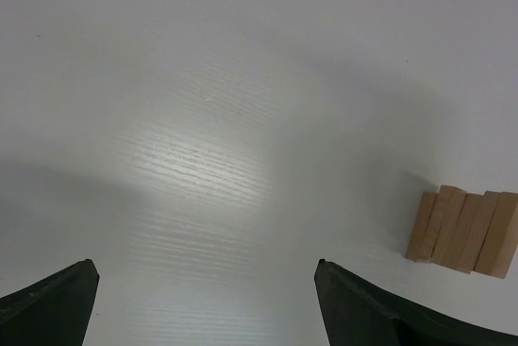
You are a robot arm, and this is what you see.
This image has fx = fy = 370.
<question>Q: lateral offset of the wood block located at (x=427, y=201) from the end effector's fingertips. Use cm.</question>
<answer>22.4 centimetres to the right</answer>
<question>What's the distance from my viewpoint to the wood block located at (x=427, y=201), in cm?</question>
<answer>roughly 38.1 centimetres</answer>
